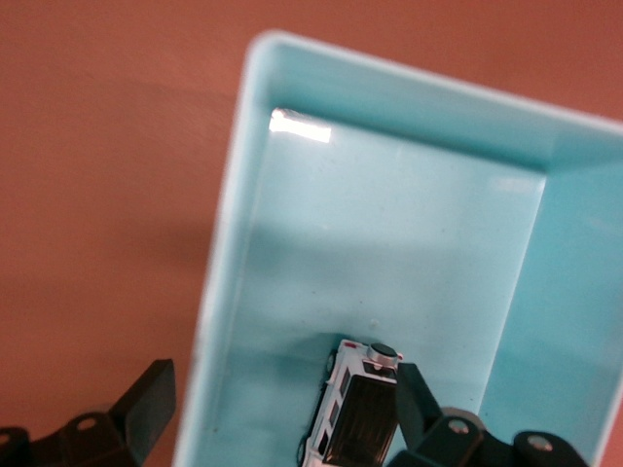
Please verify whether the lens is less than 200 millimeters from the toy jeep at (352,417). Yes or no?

No.

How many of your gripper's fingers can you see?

Two fingers

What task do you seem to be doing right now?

I seem to be either picking up a toy vehicle from a bin or placing it there.

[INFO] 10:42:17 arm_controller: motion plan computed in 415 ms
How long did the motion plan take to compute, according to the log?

The motion plan took 415 ms to compute.

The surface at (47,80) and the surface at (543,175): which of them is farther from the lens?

surface at (543,175)

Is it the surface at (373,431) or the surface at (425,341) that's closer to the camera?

surface at (373,431)

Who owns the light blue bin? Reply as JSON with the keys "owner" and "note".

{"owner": null, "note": "The photo can't show who owns the bin."}

